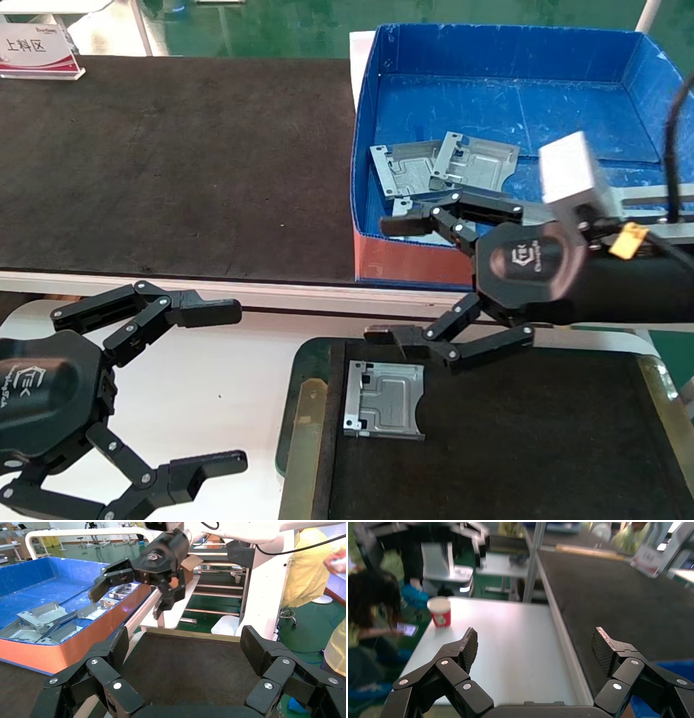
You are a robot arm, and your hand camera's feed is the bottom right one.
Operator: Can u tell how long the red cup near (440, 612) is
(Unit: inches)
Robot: 4.6 inches
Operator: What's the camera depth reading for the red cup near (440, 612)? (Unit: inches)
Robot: 25.4 inches
